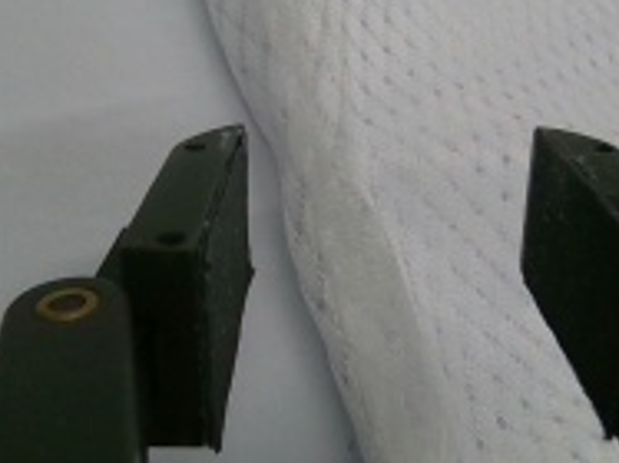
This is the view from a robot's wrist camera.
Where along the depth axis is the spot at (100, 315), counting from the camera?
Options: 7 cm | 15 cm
7 cm
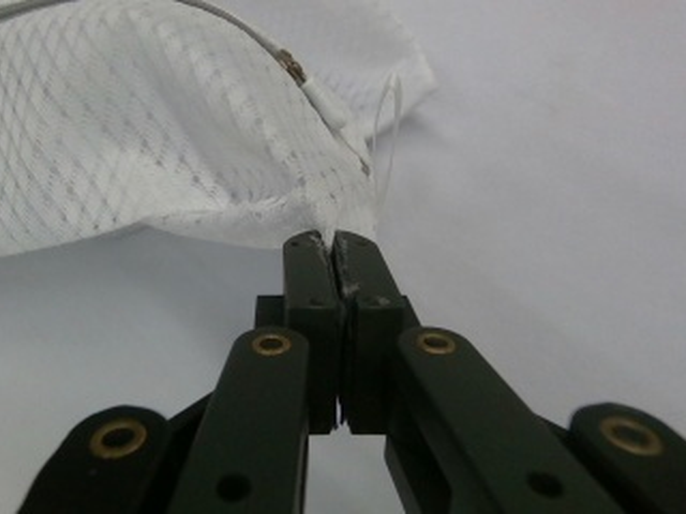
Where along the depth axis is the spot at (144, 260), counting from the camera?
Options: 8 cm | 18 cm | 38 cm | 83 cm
18 cm
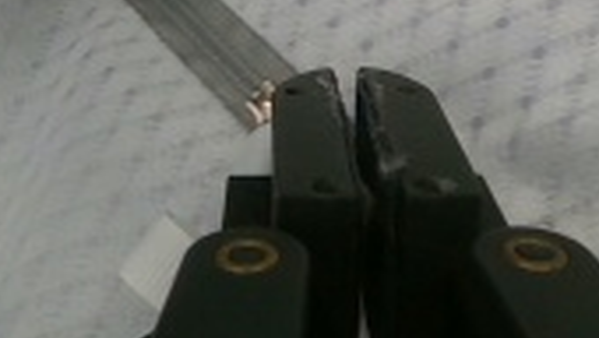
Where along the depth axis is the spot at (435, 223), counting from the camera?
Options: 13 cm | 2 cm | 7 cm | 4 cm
7 cm
